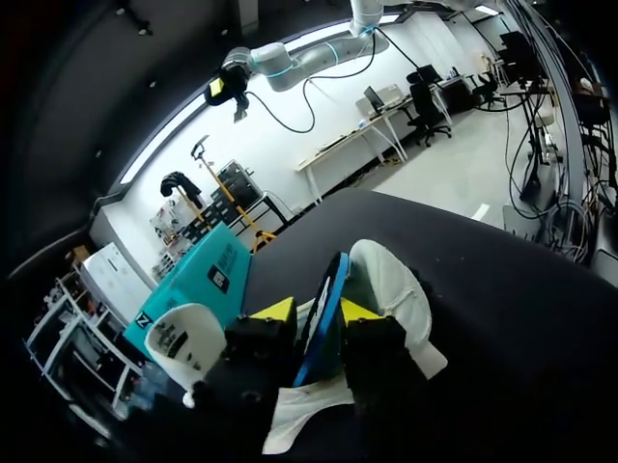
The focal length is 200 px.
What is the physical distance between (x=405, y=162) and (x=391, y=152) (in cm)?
67.8

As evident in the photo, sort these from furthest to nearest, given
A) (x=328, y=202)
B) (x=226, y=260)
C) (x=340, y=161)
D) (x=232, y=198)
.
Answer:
1. (x=340, y=161)
2. (x=232, y=198)
3. (x=328, y=202)
4. (x=226, y=260)

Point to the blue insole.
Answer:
(331, 275)

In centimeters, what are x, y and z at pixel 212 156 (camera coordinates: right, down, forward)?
(-157.7, -104.2, 269.8)

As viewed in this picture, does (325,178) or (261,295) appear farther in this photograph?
(325,178)

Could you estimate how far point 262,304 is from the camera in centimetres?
36.8

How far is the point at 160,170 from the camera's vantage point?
8.410 feet

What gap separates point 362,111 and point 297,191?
5.750ft

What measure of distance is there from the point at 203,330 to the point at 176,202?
3.482 metres

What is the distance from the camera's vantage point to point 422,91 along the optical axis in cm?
214.1

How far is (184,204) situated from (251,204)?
127.1 cm

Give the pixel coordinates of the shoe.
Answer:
[390,290]

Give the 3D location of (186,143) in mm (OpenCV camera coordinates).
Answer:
(-2049, -1295, 2559)

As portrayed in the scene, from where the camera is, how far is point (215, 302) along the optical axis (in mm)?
335

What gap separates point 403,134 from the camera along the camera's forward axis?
309.0 centimetres

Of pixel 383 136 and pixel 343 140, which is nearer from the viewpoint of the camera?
pixel 343 140

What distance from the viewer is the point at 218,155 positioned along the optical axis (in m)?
2.712

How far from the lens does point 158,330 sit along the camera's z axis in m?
0.084

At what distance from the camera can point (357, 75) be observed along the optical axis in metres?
2.758
